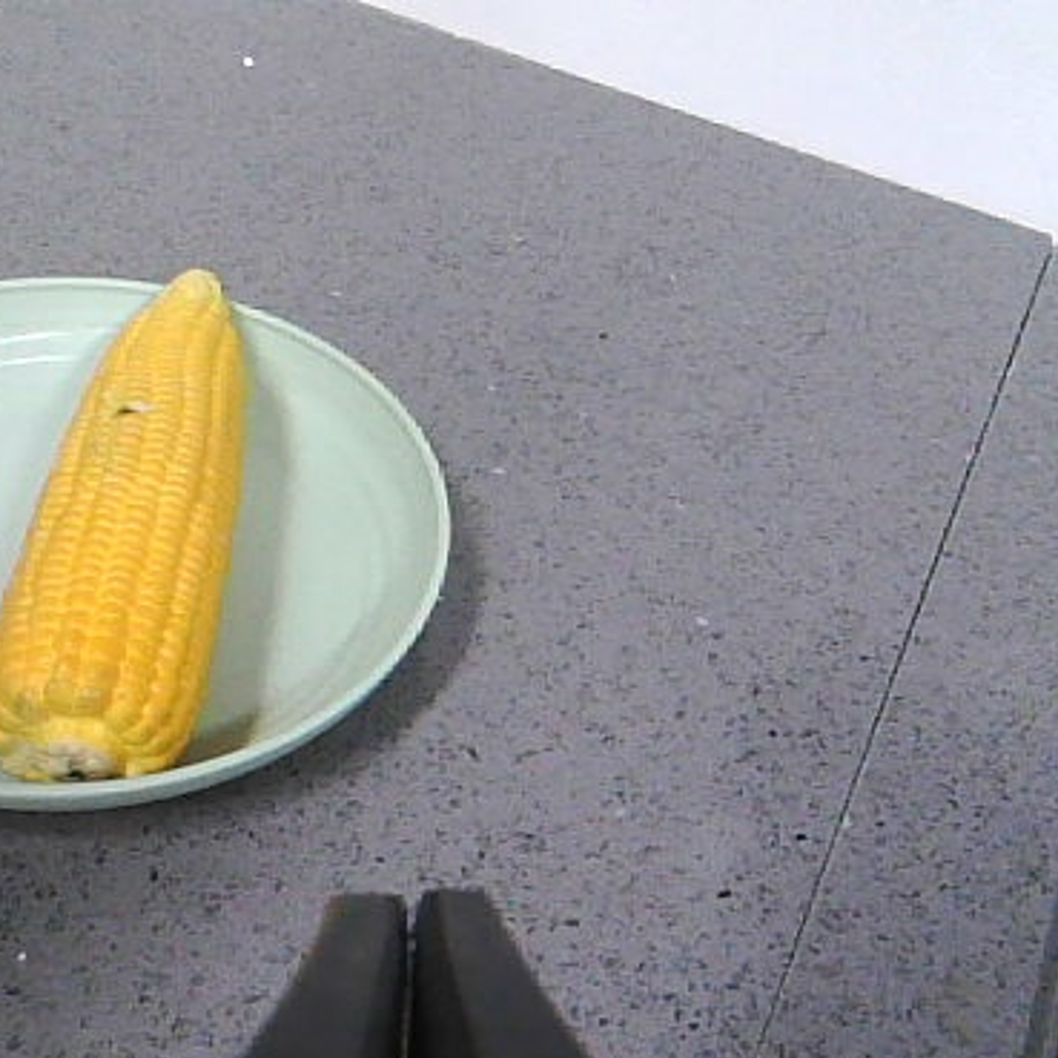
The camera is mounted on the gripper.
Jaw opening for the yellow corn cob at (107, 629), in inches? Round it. about 2 inches
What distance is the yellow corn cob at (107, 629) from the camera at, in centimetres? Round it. about 31 centimetres
